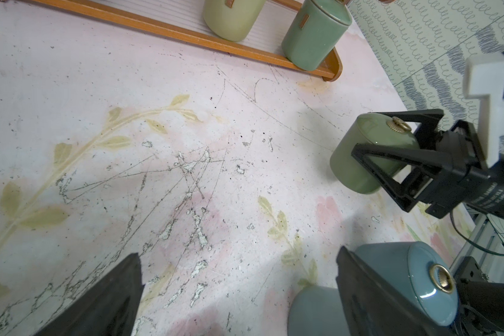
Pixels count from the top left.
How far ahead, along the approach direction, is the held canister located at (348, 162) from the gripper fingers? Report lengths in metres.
The held canister located at (348, 162): 0.165 m.

